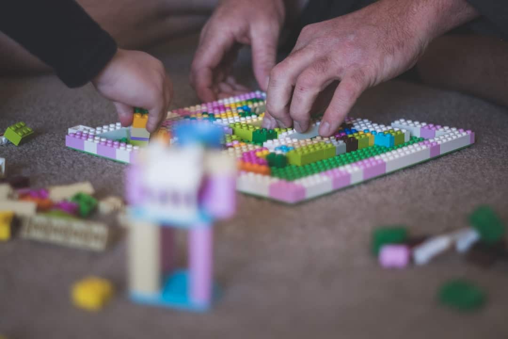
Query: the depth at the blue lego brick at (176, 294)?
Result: 22.1 in from the camera.
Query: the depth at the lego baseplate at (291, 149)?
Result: 31.6 in from the camera.
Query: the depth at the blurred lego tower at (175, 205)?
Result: 21.3 in from the camera.
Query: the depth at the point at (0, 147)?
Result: 34.2 in from the camera.
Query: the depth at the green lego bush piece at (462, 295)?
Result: 21.8 in from the camera.
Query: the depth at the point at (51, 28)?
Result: 28.4 in from the camera.
